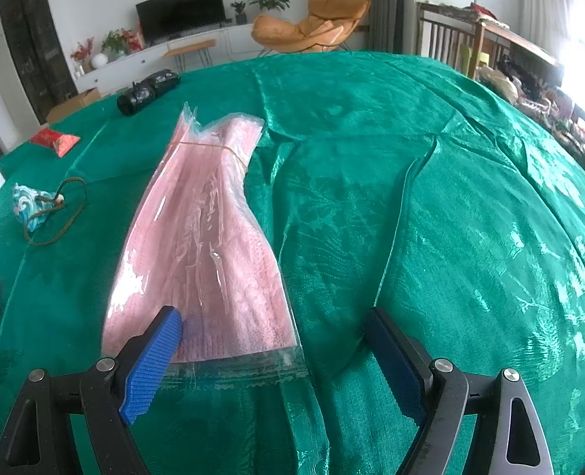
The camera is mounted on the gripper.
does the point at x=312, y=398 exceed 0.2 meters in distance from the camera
no
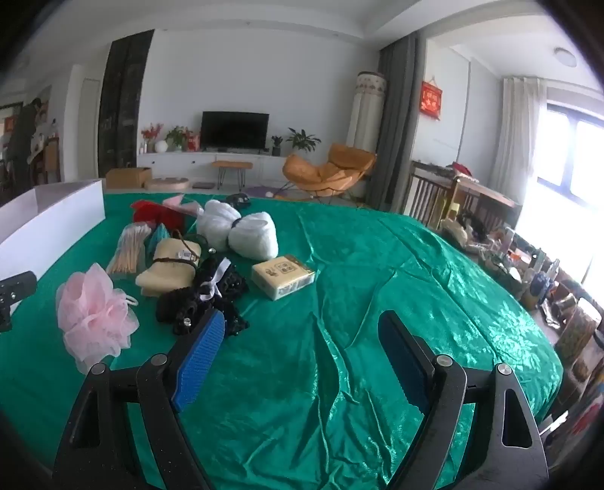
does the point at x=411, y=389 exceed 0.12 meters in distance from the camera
no
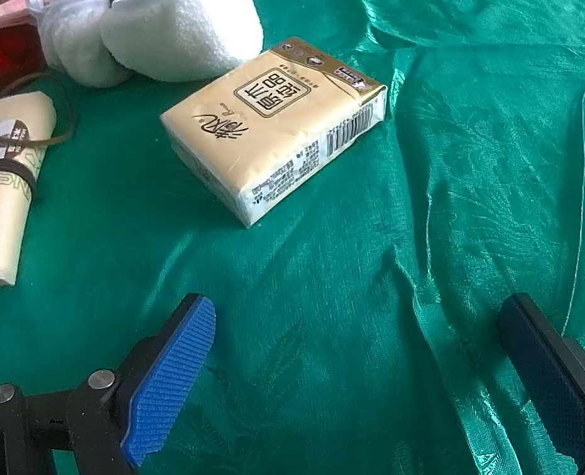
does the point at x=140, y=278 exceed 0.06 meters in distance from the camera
yes
